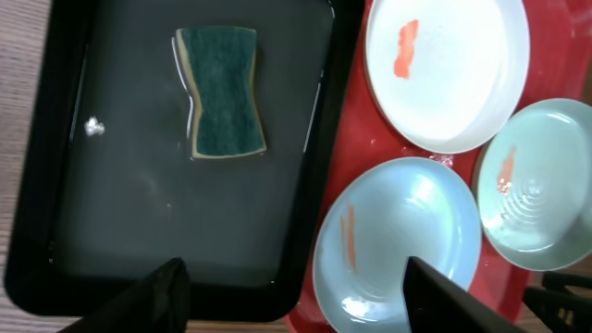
**To reach the blue plate near (398, 242) from the image centre, should the gripper move away from or towards the image's right edge?
A) towards
B) away from**
A) towards

**In the picture, is moving to the blue plate near (398, 242) from the centre a move away from or towards the right edge?
A) towards
B) away from**
A) towards

**To get the black tray near (139, 185) out of the picture by the longest sideways route, do I slide it right or left?
A) right
B) left**
A) right

